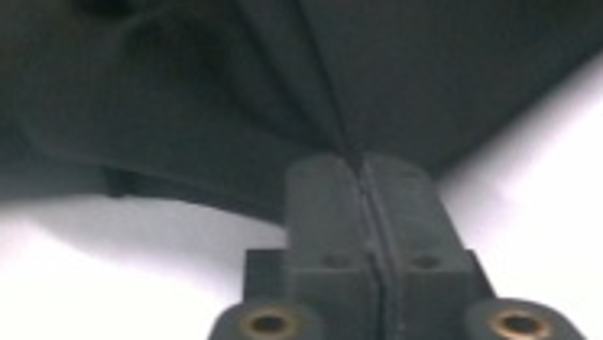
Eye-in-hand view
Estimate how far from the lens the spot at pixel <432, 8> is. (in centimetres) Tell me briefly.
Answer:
Estimated at 16.2 cm.
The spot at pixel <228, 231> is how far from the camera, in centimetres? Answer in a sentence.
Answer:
The spot at pixel <228, 231> sits about 12.7 cm away.
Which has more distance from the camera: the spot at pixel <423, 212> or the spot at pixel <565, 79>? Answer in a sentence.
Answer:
The spot at pixel <565, 79> lies farther out.
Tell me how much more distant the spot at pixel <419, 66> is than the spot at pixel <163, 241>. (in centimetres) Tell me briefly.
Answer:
2.2 cm, approximately.
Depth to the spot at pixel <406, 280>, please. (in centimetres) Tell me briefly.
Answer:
Somewhere near 7.6 cm.
